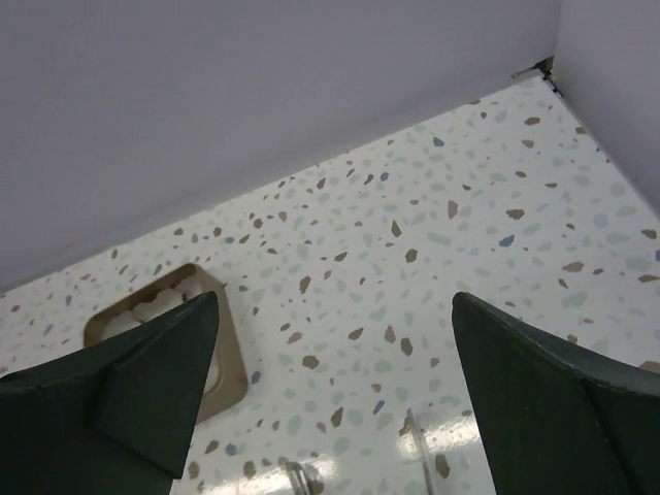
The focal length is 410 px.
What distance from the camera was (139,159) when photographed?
57.0cm

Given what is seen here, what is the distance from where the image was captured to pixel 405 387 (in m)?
0.423

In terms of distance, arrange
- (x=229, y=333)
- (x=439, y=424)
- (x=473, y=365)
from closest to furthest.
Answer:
1. (x=473, y=365)
2. (x=439, y=424)
3. (x=229, y=333)

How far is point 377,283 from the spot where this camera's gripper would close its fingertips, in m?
0.346

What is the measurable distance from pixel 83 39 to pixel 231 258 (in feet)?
1.010

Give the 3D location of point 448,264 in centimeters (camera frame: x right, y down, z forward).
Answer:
(12.8, 1.3, 47.4)

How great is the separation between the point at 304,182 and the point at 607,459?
57.5 centimetres

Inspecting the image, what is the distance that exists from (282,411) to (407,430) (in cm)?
14.1

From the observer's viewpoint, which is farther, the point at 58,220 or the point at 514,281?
the point at 58,220

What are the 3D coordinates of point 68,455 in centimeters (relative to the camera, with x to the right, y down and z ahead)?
(-4.5, 3.4, 6.7)

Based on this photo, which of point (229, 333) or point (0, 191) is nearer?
point (229, 333)

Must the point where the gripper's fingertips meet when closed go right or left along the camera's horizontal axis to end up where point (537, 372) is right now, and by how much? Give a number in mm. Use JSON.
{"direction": "right", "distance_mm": 45}

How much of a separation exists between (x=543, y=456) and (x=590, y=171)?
48.3 cm

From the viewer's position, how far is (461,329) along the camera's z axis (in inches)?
5.47

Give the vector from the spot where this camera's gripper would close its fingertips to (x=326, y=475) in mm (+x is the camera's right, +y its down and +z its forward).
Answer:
(-10, 205, 255)

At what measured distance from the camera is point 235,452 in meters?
0.446

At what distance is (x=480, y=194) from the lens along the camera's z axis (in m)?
0.505

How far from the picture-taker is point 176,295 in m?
0.550

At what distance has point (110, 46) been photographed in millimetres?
438

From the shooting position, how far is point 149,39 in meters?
0.440

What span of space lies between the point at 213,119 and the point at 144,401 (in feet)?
1.677

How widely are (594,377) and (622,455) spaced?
0.014m

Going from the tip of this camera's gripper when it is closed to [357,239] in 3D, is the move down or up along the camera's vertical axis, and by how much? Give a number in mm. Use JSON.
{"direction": "up", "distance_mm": 36}

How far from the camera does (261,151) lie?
60.3 cm

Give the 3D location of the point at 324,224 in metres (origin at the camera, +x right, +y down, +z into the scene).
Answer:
(-0.019, -0.041, 0.563)

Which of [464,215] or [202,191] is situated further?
[202,191]

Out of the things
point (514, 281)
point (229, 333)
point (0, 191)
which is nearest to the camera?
point (514, 281)
